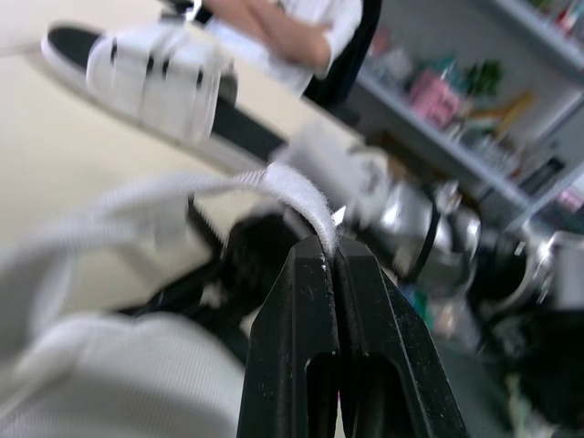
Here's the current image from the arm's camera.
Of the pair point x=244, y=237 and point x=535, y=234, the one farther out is point x=535, y=234.
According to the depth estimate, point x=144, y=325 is 12.1 cm from the camera.
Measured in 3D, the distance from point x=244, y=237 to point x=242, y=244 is 0.3 cm.
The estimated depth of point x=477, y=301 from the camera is 28.1 cm.
